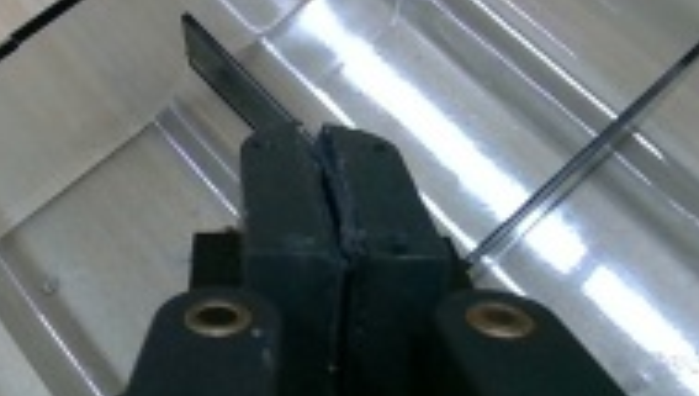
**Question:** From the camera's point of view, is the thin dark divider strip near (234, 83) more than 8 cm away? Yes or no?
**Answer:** yes

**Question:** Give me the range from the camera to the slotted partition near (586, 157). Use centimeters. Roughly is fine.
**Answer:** 15 cm

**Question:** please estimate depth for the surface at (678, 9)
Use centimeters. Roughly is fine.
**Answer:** 16 cm

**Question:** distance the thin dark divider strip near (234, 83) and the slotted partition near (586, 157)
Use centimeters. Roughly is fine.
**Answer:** 6 cm

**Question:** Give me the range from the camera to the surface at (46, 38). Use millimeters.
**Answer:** 107 mm

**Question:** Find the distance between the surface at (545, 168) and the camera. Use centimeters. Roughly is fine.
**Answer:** 15 cm

